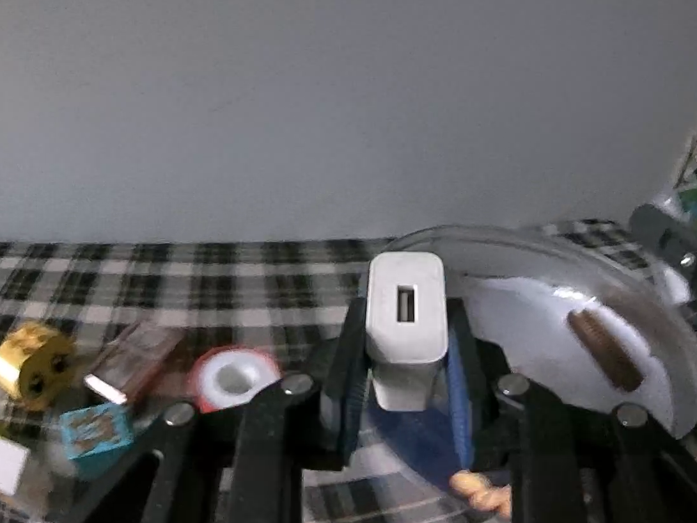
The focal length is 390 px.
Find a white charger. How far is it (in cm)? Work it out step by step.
Pixel: (405, 321)
Edge pixels: (366, 331), (447, 331)
Apparent size = 447 - 366 = 81 px
Real size ≈ 2.2 cm
Depth = focal length · real size / apparent size = 390 · 2.2 / 81 = 10.6 cm
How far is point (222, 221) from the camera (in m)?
0.374
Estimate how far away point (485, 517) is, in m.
0.165
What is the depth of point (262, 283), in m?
0.336
